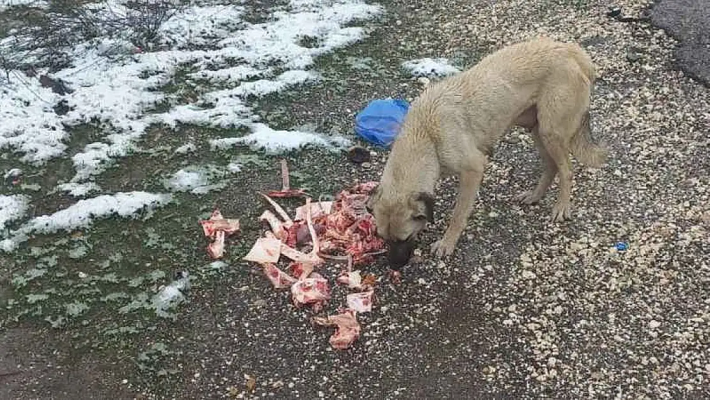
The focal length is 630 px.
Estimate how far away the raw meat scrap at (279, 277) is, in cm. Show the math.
Edges: (262, 264), (292, 284)
Real size ≈ 33.3 cm
Apparent size = √((292 − 262)² + (284 − 264)²) = 36 px
Distance = focal length × real size / apparent size = 630 × 33.3 / 36 = 582.8 cm
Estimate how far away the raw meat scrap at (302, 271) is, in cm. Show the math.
Edges: (288, 269), (313, 269)
Real size ≈ 23.4 cm
Apparent size = 313 − 288 = 25 px
Distance = focal length × real size / apparent size = 630 × 23.4 / 25 = 589.7 cm
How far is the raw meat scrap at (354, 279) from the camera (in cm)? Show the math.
Edges: (338, 275), (375, 285)
Real size ≈ 34.6 cm
Apparent size = √((375 − 338)² + (285 − 275)²) = 38 px
Distance = focal length × real size / apparent size = 630 × 34.6 / 38 = 573.6 cm
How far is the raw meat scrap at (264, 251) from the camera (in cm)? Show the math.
Edges: (243, 257), (279, 257)
Real size ≈ 34.7 cm
Apparent size = 279 − 243 = 36 px
Distance = focal length × real size / apparent size = 630 × 34.7 / 36 = 607.2 cm
